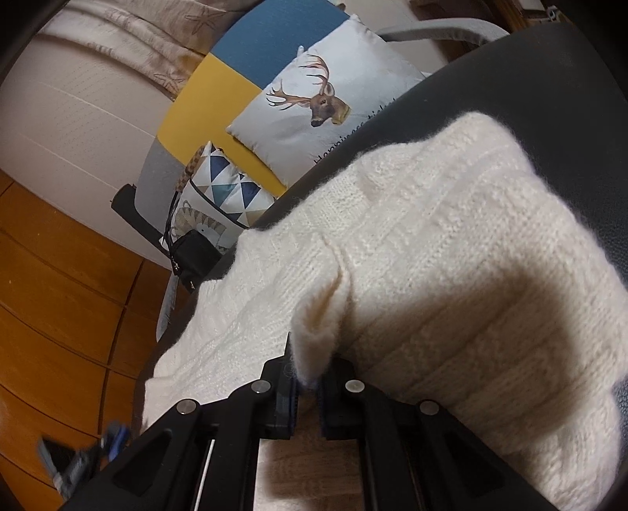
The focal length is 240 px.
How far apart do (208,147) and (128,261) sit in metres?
1.064

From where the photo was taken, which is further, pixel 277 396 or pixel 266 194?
pixel 266 194

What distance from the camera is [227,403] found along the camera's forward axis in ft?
0.228

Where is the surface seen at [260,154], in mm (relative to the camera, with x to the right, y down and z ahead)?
(-140, -341, 619)

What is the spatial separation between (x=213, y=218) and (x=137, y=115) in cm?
71.9

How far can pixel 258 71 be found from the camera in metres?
0.519

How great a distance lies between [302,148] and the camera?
56.1 cm

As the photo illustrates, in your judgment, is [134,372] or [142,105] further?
[134,372]

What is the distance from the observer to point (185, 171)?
69.3cm

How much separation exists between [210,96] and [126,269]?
1134 millimetres

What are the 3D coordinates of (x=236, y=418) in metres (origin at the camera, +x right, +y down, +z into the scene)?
(-0.022, 0.044, 0.062)

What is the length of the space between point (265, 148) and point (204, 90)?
0.336 m

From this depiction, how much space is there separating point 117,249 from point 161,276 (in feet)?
1.174

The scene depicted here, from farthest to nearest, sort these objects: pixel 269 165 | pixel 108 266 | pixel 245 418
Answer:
pixel 108 266 > pixel 269 165 > pixel 245 418

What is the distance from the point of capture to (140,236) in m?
1.183

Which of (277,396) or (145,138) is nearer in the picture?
(277,396)

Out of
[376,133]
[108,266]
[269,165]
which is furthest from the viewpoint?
[108,266]

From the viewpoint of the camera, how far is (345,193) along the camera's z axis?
0.151 meters

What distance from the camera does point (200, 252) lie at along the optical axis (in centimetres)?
71.7

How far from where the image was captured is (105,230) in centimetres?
109.1

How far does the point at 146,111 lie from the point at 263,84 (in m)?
0.635

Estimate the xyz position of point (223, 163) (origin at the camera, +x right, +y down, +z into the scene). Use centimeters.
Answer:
(-25.7, -33.3, 63.9)

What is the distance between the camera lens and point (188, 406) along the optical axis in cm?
6.5
